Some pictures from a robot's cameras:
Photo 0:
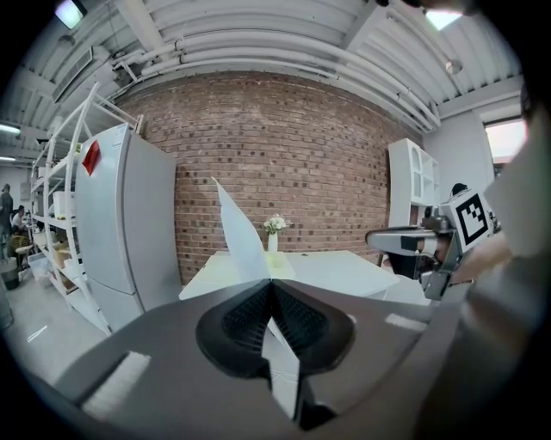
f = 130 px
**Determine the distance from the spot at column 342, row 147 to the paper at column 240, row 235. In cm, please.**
140.6 cm

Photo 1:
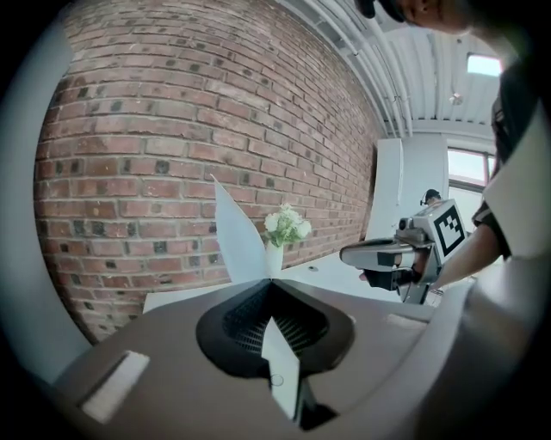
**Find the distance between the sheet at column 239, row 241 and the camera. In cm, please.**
12.7 cm

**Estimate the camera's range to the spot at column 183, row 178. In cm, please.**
32.4 cm

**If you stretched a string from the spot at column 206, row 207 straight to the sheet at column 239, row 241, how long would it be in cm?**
31.3 cm

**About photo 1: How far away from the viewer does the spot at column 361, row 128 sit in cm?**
94.1 cm

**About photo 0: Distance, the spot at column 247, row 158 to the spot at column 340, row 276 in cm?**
110.0 cm

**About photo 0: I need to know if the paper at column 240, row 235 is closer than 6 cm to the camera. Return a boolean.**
false

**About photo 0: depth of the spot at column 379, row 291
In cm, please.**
59.2 cm

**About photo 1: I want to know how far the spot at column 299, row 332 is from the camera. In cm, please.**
7.1 cm

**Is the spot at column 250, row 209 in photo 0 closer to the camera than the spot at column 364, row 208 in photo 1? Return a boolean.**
true

